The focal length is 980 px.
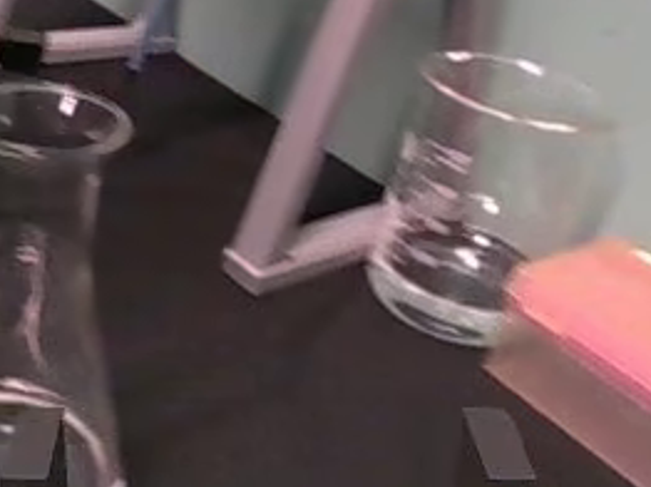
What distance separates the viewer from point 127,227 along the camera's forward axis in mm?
491

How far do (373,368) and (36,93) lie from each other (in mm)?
228

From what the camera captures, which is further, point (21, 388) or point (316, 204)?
point (316, 204)

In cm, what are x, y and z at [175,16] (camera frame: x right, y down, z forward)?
(-11.3, -17.2, 72.1)

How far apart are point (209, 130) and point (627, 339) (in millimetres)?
301

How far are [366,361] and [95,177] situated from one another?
225mm

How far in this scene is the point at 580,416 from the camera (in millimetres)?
427

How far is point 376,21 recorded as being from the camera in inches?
16.97

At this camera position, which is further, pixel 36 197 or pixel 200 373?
pixel 200 373

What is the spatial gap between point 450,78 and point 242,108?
216 millimetres

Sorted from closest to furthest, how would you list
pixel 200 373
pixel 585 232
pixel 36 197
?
pixel 36 197 < pixel 200 373 < pixel 585 232

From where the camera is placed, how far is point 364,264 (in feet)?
1.686

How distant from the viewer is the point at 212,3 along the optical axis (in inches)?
27.28

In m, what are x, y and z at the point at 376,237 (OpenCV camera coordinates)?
(0.024, -0.004, 0.489)

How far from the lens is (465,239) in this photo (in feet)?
1.466

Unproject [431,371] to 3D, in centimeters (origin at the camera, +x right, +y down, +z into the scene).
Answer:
(4.5, 5.5, 44.9)

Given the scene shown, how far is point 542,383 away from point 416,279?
7.1 centimetres

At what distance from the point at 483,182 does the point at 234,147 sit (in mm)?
213

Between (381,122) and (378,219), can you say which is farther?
(381,122)

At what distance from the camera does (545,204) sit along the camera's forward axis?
43.9 cm

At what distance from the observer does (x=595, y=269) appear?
456 millimetres

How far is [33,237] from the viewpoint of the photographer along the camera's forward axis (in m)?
0.241

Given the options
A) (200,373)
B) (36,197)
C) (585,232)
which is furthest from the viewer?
(585,232)
